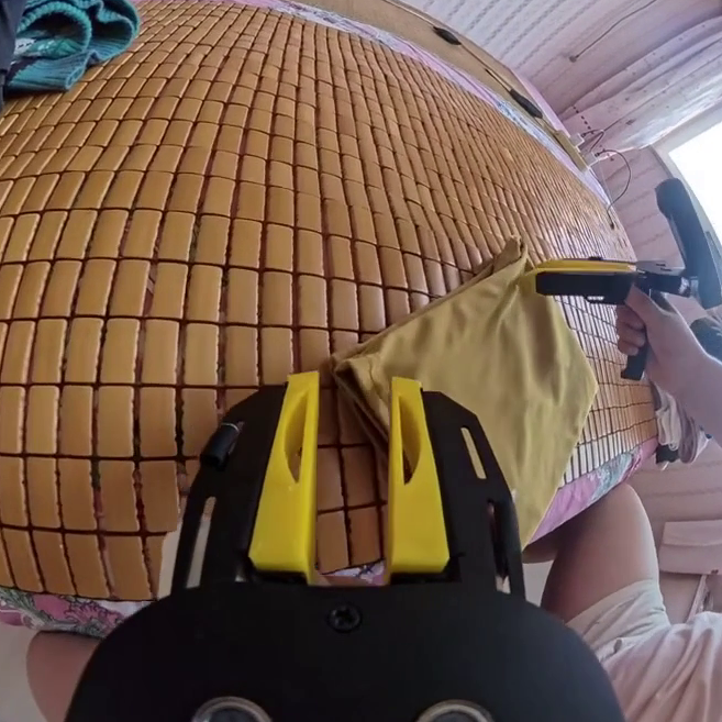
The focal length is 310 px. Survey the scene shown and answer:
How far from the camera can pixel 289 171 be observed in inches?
13.10

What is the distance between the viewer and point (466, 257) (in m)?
0.44

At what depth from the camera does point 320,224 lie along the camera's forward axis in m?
0.33

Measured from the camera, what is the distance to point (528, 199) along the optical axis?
656 millimetres

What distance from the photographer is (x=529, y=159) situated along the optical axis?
781mm

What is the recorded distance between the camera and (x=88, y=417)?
179mm

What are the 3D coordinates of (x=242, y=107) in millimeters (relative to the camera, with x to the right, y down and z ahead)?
(-165, -359, 329)

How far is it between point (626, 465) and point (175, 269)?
3.228 feet

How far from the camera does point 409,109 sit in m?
0.53

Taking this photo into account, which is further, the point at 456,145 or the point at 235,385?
the point at 456,145

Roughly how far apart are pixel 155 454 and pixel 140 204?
23.6 cm

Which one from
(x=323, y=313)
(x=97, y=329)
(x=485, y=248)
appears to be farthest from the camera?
(x=485, y=248)

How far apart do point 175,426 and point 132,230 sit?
0.619 feet

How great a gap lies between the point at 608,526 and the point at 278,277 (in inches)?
32.32

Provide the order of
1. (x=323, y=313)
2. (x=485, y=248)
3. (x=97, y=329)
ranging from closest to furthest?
1. (x=97, y=329)
2. (x=323, y=313)
3. (x=485, y=248)

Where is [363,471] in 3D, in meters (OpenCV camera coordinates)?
(0.002, 0.104, 0.278)

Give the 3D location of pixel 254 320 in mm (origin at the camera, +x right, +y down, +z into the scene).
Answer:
(-95, -37, 266)

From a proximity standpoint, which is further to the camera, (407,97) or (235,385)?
(407,97)

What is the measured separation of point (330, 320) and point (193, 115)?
33.5 centimetres

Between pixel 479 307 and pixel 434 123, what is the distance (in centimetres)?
49.0

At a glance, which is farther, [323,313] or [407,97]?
[407,97]

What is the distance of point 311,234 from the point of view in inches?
12.55

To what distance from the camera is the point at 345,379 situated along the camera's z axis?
0.28 m
